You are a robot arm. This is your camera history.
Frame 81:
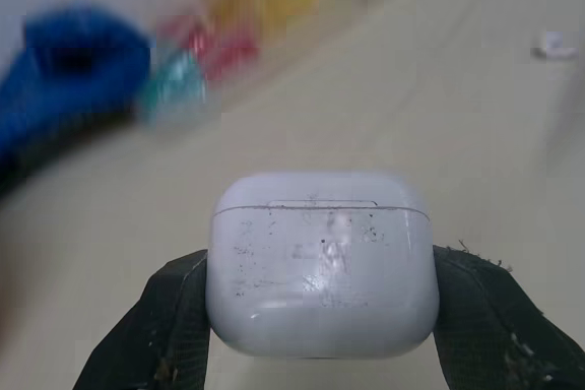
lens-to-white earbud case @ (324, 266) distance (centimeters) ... 8.2
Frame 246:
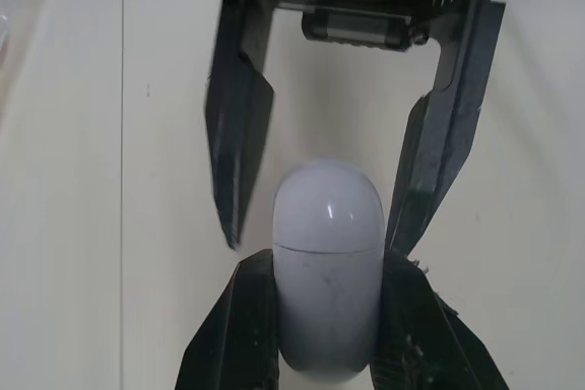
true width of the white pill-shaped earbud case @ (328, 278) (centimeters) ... 2.0
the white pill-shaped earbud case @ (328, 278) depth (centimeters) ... 6.9
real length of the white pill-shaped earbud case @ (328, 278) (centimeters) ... 4.1
